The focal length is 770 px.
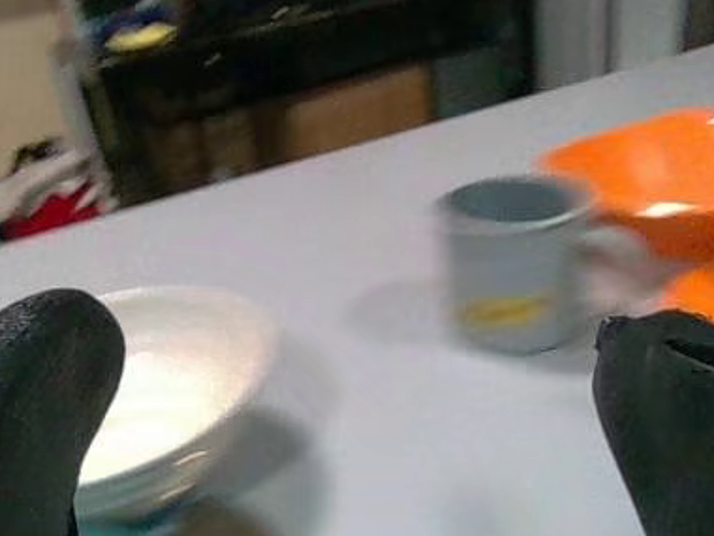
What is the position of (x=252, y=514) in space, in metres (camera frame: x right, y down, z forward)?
(-0.046, 0.109, 0.333)

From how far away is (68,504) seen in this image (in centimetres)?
8.2

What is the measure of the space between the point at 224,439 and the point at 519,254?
174 mm

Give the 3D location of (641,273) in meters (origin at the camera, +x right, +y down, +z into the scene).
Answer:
(0.174, 0.004, 0.483)

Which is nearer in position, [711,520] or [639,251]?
[711,520]

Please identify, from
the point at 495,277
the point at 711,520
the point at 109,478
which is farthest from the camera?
the point at 495,277

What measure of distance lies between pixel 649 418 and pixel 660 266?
427 millimetres

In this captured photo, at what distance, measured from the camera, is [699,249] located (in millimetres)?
461

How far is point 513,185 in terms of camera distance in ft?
1.45

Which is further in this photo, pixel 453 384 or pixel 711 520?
pixel 453 384

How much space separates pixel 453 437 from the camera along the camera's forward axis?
0.37m

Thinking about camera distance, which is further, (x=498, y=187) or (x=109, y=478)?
(x=498, y=187)

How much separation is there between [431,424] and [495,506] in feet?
0.20

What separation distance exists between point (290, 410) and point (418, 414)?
0.219ft

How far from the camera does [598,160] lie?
556mm

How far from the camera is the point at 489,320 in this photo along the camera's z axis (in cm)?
41.5

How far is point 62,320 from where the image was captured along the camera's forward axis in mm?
83

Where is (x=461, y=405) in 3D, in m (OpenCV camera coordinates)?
(0.052, 0.069, 0.388)

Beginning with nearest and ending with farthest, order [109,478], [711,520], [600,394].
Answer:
[711,520]
[600,394]
[109,478]

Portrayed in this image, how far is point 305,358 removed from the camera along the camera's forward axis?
17.36 inches

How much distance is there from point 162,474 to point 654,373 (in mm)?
237

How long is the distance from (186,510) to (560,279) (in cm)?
21.6

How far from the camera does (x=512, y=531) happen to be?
0.31 m
